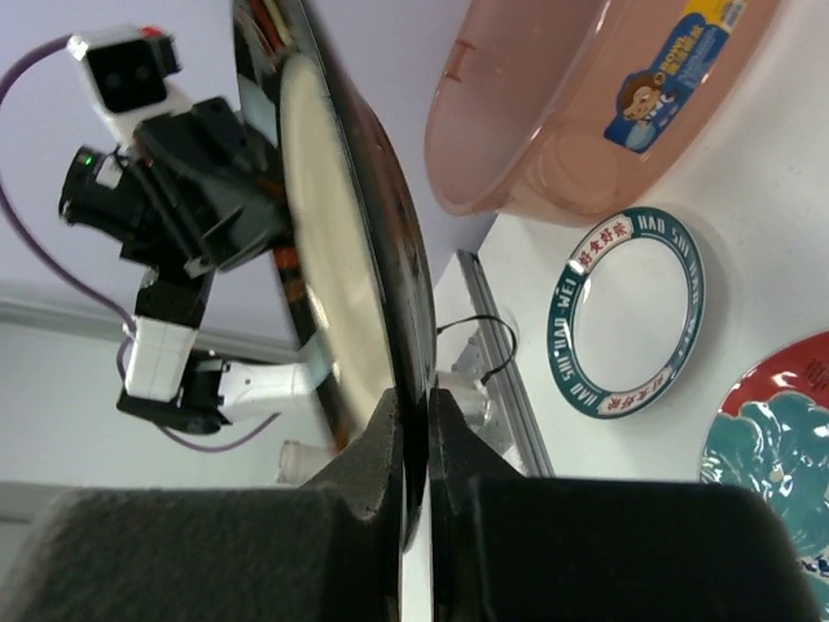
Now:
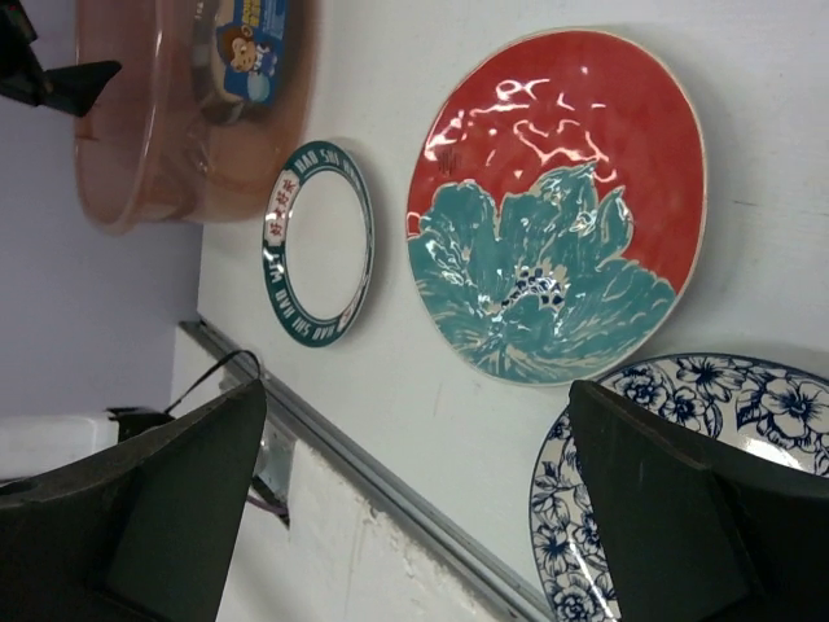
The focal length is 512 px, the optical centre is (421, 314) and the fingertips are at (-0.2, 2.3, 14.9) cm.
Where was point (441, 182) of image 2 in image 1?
[796, 387]
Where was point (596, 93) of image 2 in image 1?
out of view
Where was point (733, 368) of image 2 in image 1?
out of view
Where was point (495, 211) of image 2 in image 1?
out of view
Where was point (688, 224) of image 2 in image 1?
out of view
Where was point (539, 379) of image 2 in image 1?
out of view
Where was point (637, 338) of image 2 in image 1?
out of view
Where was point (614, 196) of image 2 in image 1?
out of view
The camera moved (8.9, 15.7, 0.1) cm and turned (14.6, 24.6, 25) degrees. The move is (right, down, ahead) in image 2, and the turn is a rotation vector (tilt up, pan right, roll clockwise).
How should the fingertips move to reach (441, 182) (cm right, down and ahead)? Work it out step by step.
In image 1: (796, 387)
Lens distortion: small
With the camera's turn undone = (796, 387) rotated by (-14.6, -24.6, -25) degrees = (559, 397)
Shift in y = 397 - 182 = 215 px
Pixels from centre = 397 - 314 = 83 px
Depth = (focal length * move down - pixels from centre * move ahead) / shift = (512 * 15.7 - 83 * 0.1) / 215 = (8038.4 - 8.3) / 215 = 8030.1 / 215 = 37.3 cm
Right of the camera = (x - centre x) * depth / focal length = (441 - 421) * 37.3 / 512 = 1.5 cm
Down from the camera = (y - centre y) * depth / focal length = (182 - 314) * 37.3 / 512 = -9.6 cm
Offset = (right, down, depth) - fingertips = (1.5, -9.6, 37.3) - (-0.2, 2.3, 14.9) = (1.7, -11.9, 22.4) cm
Is that point where the fingertips would close? no
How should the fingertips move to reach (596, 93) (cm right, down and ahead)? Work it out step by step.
In image 1: out of view, so can't triangulate
Depth: about 28.4 cm
Right of the camera: about 9.8 cm
Down from the camera: about -12.4 cm
Offset = (right, down, depth) - fingertips = (9.8, -12.4, 28.4) - (-0.2, 2.3, 14.9) = (10.0, -14.7, 13.5) cm
Is that point where the fingertips would close? no
